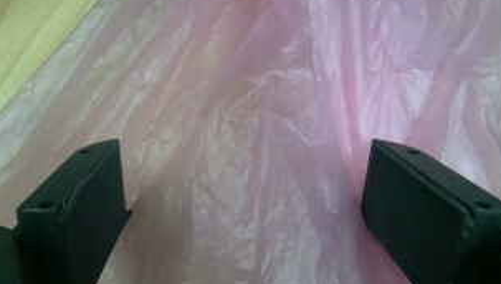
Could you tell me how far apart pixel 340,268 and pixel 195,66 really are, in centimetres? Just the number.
7.7
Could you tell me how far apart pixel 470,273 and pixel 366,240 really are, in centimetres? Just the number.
2.6
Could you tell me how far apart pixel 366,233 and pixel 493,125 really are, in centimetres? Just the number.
5.1
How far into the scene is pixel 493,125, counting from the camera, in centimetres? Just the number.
11.2
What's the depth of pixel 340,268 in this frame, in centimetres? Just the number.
9.0
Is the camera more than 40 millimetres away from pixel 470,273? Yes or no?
yes
